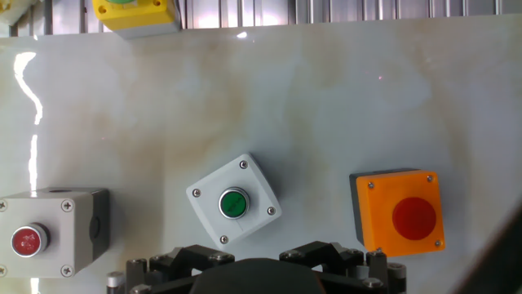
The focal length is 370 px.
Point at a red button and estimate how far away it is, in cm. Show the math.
Position in the image: (413, 211)
Edge pixels: (393, 218), (435, 218)
Size in pixels = 435 − 393 = 42 px
Actual size ≈ 3.9 cm
Depth = focal length × actual size ÷ size in pixels = 370 × 3.9 ÷ 42 = 34.4 cm
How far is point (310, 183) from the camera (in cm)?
42.3
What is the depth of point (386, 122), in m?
0.426
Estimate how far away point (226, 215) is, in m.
0.337
